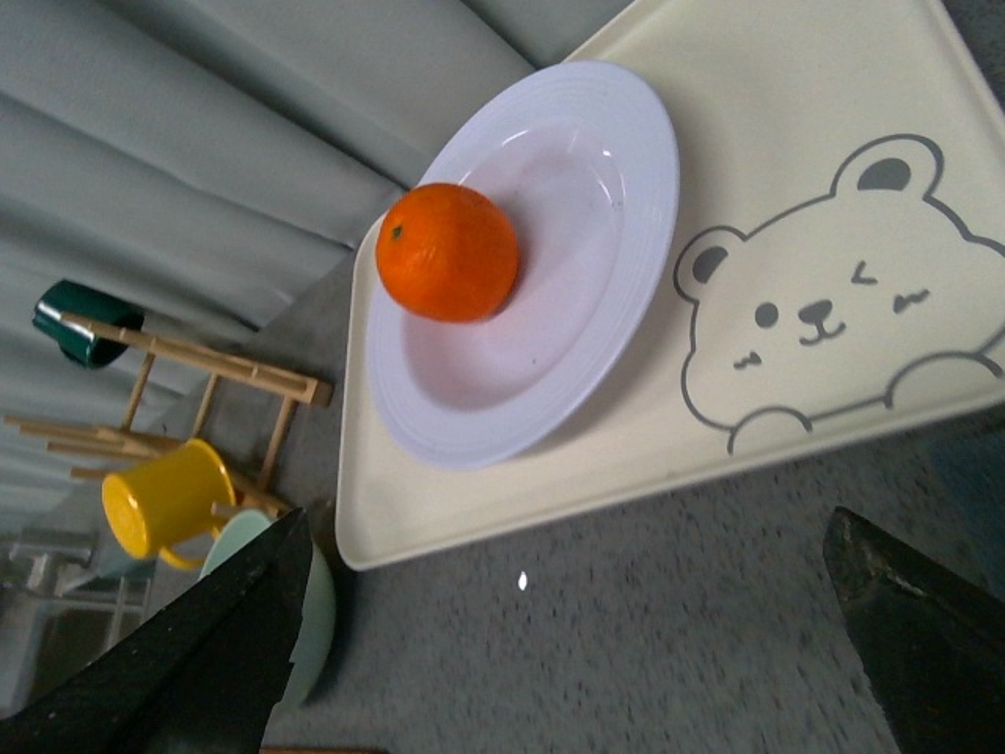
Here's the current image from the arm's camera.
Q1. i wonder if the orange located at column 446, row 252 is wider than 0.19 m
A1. No.

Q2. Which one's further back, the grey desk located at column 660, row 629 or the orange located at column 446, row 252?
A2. The orange sits farther back.

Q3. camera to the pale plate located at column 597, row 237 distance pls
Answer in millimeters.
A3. The camera is 320 mm from the pale plate located at column 597, row 237.

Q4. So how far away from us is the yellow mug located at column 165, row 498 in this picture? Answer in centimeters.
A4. About 47 cm.

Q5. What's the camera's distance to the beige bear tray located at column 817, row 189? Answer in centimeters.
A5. It's roughly 24 cm from the lens.

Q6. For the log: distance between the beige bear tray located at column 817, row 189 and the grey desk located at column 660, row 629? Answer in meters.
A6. Roughly 0.18 m.

